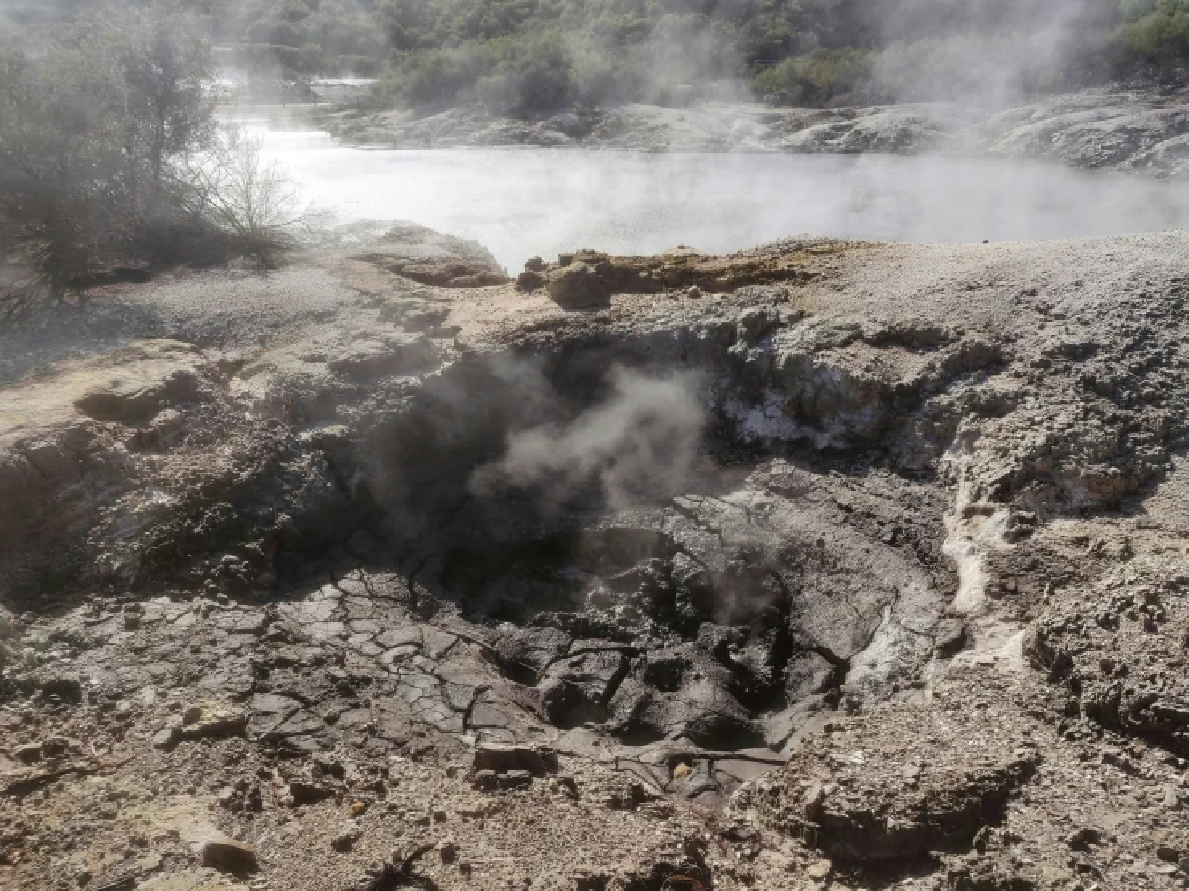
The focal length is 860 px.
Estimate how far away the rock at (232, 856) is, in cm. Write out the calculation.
Endpoints: (199, 848), (258, 868)
Physical size ≈ 23.8 cm
Apparent size = √((258 − 199)² + (868 − 848)²) = 62 px
Depth = focal length × physical size ÷ apparent size = 860 × 23.8 ÷ 62 = 330.1 cm
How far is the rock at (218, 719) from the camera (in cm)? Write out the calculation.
Endpoints: (181, 721), (246, 716)
Physical size ≈ 32.2 cm
Apparent size = √((246 − 181)² + (721 − 716)²) = 65 px
Depth = focal length × physical size ÷ apparent size = 860 × 32.2 ÷ 65 = 426.0 cm
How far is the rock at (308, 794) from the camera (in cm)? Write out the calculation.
Endpoints: (289, 800), (335, 791)
Physical size ≈ 20.5 cm
Apparent size = √((335 − 289)² + (800 − 791)²) = 47 px
Depth = focal length × physical size ÷ apparent size = 860 × 20.5 ÷ 47 = 375.1 cm
